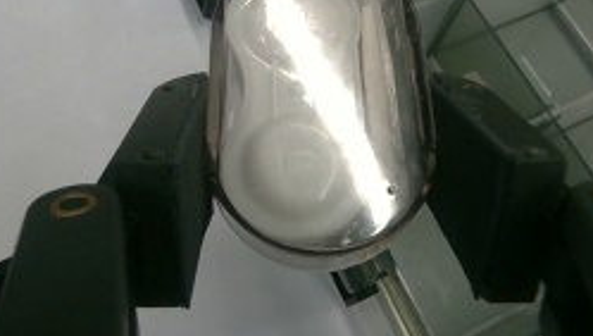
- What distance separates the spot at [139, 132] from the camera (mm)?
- 83 mm
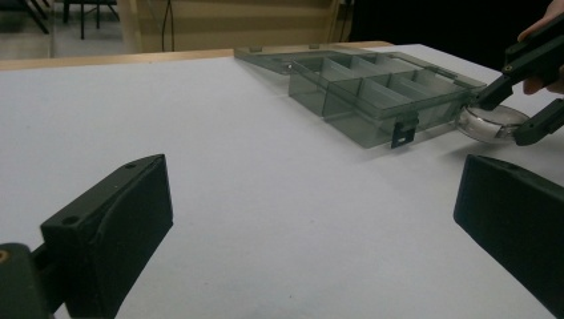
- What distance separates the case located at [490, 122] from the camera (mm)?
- 242 mm
